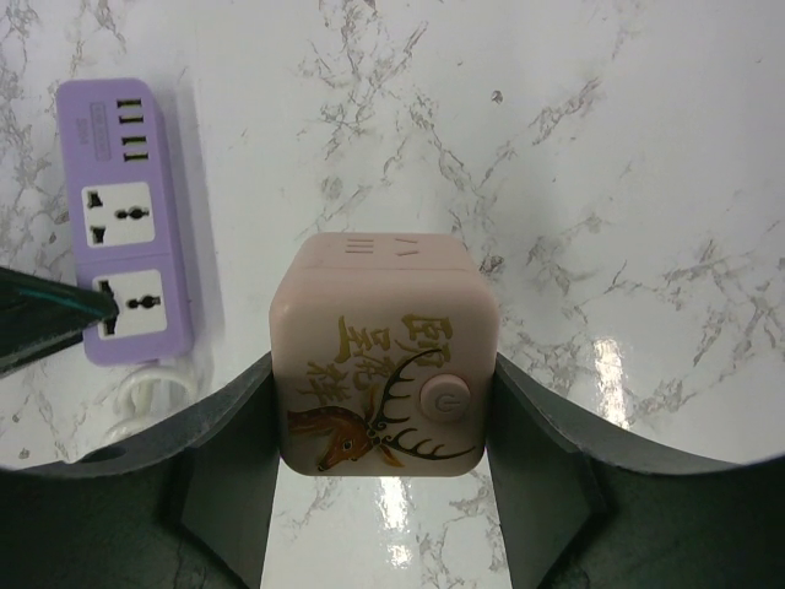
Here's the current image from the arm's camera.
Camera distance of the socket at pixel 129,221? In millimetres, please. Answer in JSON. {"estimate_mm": 262}
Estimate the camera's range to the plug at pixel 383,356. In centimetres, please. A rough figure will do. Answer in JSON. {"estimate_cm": 12}
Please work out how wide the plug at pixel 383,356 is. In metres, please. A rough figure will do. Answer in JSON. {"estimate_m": 0.05}
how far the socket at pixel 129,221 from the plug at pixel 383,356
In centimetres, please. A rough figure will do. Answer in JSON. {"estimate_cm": 21}
